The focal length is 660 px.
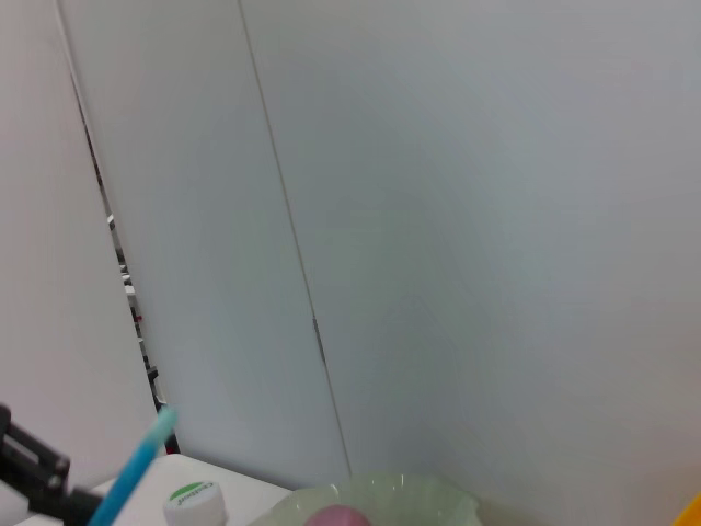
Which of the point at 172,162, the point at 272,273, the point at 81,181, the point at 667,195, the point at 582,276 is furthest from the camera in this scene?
the point at 81,181

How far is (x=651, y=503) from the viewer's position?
0.442m

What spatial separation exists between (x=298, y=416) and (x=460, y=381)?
0.823 ft

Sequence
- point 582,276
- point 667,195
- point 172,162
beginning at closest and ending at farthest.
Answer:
point 667,195 → point 582,276 → point 172,162

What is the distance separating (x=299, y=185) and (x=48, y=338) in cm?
46.1

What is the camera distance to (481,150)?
1.540 ft

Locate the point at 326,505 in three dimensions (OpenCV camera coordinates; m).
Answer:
(-0.028, 0.220, 0.609)

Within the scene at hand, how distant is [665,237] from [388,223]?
22.2cm

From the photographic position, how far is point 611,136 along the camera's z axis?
0.401 meters

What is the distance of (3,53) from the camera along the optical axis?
848 millimetres

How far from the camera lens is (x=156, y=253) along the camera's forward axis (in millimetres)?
877

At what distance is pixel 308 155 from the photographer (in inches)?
23.79

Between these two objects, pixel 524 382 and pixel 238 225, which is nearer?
pixel 524 382

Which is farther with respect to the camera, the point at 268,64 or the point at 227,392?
the point at 227,392

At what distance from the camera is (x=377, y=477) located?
0.615m

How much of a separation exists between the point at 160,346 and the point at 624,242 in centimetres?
70.2

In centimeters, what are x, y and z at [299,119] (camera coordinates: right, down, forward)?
(-5.2, -13.0, 59.9)

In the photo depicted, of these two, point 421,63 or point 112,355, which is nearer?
point 421,63

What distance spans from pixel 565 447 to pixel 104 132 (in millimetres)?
716

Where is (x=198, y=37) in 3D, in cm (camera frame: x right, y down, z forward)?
(-16.1, -23.0, 67.9)

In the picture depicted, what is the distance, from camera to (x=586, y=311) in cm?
44.1

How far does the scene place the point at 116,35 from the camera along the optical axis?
31.62 inches

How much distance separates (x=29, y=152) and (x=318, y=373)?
1.633ft
